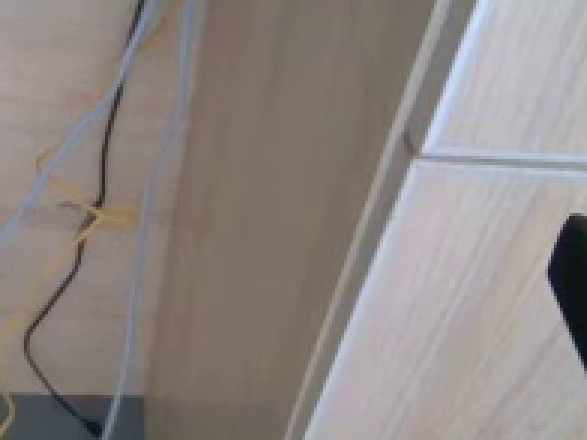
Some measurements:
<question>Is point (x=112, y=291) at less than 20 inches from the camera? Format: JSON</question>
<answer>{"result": false}</answer>
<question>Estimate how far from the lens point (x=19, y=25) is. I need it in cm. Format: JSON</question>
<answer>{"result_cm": 86.0}</answer>
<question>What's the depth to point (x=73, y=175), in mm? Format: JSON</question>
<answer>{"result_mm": 981}</answer>
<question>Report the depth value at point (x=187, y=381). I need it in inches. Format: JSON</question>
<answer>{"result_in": 34.7}</answer>
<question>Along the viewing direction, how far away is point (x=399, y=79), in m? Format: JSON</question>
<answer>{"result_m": 0.400}</answer>
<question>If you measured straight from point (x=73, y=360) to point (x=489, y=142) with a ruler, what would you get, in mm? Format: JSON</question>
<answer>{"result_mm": 867}</answer>
